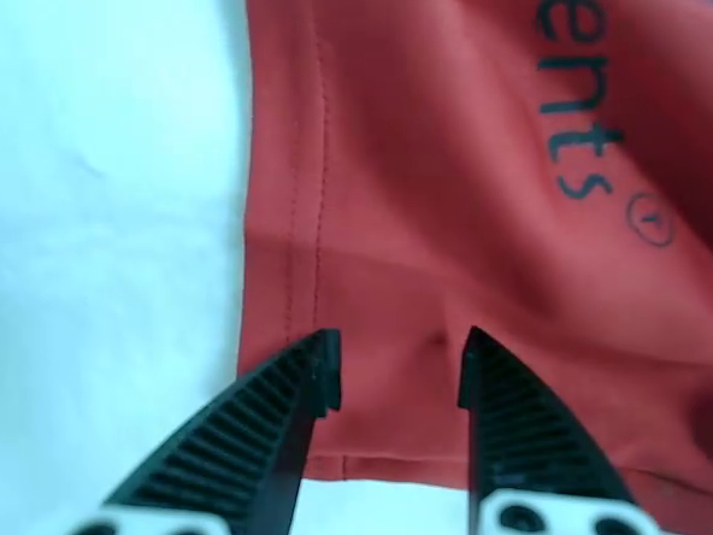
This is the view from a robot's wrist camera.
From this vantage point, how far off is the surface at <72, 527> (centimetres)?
7.3 cm.
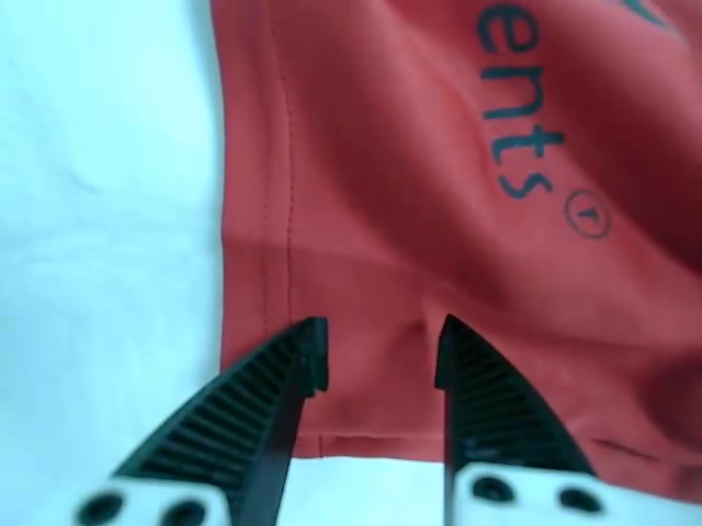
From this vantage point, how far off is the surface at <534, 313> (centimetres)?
13.7 cm.
